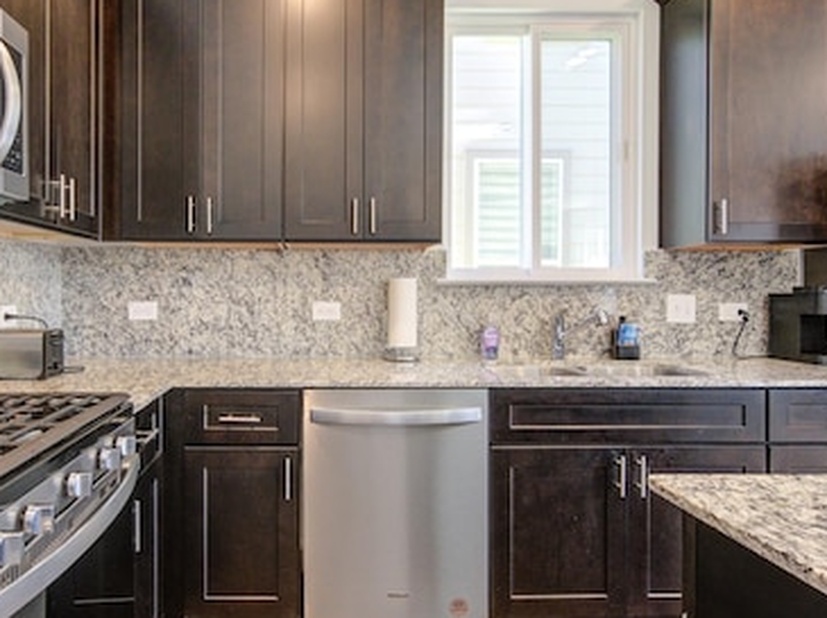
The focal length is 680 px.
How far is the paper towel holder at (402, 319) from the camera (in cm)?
272.7
